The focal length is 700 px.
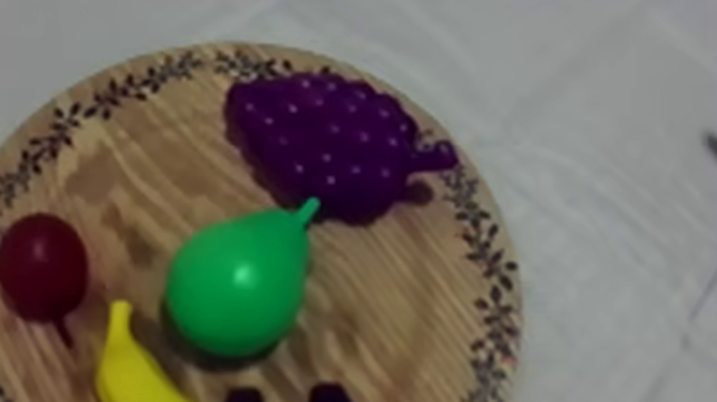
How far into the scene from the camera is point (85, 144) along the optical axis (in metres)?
0.40

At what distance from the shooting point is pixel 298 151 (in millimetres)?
376

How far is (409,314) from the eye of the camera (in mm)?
377

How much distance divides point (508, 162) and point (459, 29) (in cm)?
11.6

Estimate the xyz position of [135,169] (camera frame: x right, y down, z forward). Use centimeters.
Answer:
(-13.3, -2.0, 40.0)

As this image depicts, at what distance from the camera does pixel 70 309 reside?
1.125ft

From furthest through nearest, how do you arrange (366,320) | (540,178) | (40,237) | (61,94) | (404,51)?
(404,51) → (540,178) → (61,94) → (366,320) → (40,237)

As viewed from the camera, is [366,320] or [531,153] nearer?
[366,320]

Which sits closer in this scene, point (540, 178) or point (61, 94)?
point (61, 94)

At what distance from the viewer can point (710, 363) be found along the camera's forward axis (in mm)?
394

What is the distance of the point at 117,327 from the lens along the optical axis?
13.11 inches

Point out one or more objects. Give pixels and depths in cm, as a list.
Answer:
- round wooden board (393, 349): 36.7 cm
- green pear (237, 282): 31.5 cm

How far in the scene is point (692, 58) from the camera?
0.53m

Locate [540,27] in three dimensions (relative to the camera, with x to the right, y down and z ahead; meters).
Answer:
(0.142, -0.134, 0.513)

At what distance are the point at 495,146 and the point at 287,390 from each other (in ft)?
0.69

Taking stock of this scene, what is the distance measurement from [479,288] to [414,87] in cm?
15.1

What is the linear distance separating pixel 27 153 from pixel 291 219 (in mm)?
174

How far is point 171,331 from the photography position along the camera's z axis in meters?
0.35
